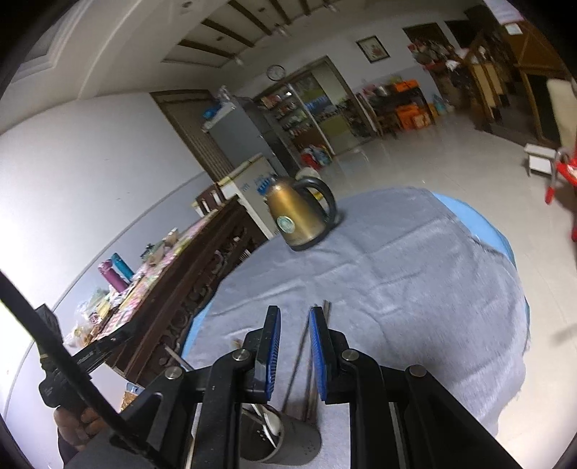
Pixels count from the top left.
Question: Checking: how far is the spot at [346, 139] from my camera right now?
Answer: around 4273 mm

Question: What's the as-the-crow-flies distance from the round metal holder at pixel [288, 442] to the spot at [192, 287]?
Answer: around 666 mm

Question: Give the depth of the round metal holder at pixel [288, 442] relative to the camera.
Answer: around 175 mm

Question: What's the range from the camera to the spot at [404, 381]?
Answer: around 64 mm

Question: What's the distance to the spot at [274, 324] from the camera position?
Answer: around 102 mm

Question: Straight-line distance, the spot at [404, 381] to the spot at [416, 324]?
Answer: around 277 mm

